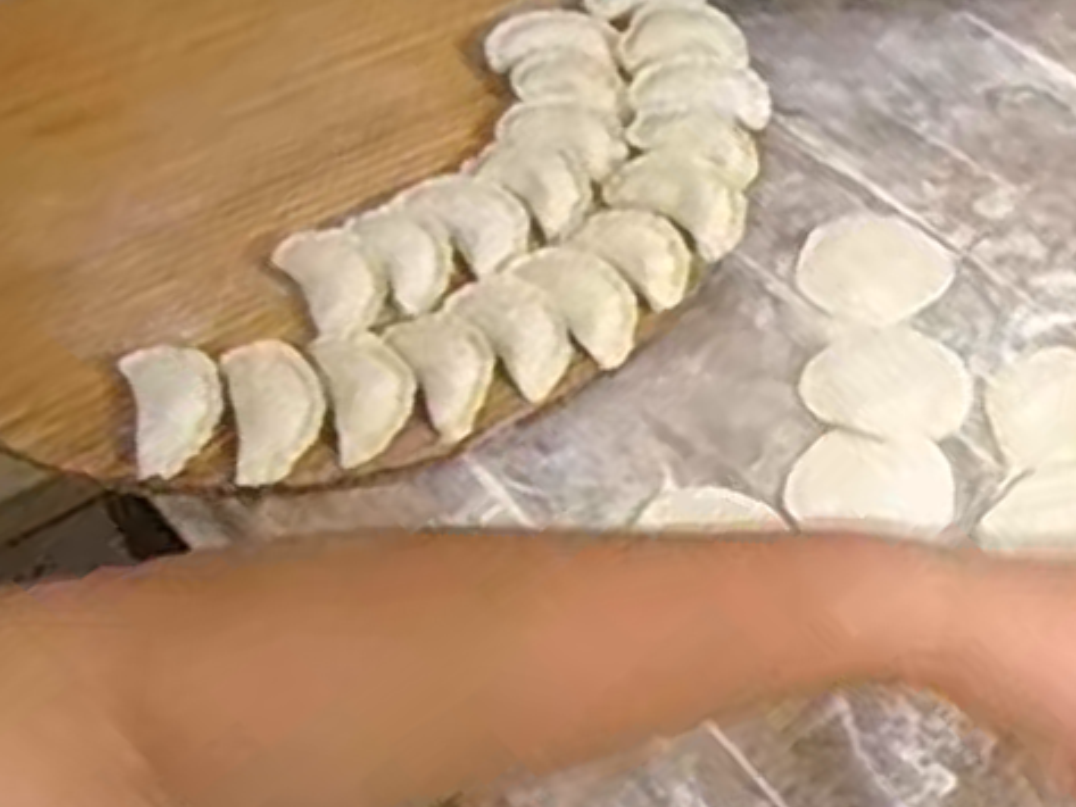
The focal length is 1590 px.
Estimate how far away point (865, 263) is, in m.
0.744
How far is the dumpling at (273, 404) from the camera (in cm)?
66.8
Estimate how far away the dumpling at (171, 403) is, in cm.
67.5
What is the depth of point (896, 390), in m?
0.699
